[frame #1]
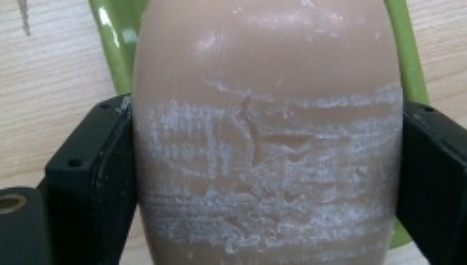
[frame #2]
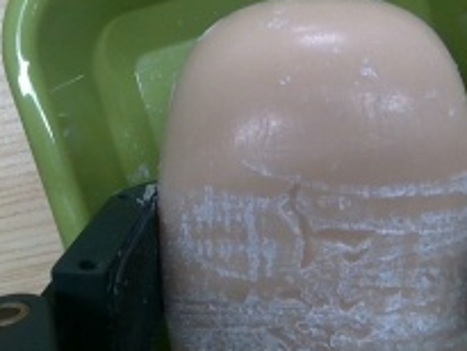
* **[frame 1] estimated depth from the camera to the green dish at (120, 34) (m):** 0.124
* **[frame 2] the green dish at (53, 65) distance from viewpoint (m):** 0.098
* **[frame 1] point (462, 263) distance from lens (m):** 0.074
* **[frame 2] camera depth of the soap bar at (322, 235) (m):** 0.069
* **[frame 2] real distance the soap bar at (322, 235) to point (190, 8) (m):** 0.067
